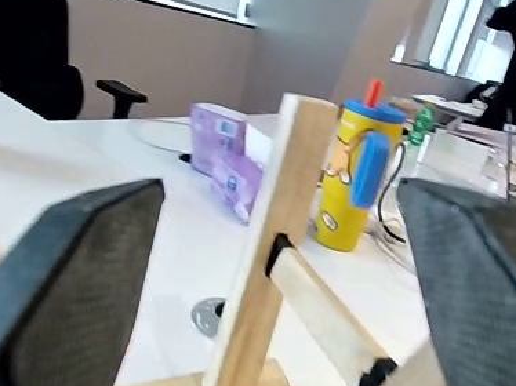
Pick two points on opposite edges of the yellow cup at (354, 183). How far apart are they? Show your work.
Actual size ≈ 20.5 cm
Edge pixels: (335, 249), (377, 106)
Apparent size = √((377 - 335)² + (249 - 106)²) = 149 px
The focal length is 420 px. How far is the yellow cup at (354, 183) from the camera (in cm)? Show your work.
Depth = focal length · actual size / apparent size = 420 · 20.5 / 149 = 57.8 cm
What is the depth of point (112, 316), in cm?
7.8
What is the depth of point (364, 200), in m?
0.510
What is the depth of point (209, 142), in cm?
70.1
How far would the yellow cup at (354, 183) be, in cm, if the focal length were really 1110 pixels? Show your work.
Depth = focal length · actual size / apparent size = 1110 · 20.5 / 149 = 152.7 cm
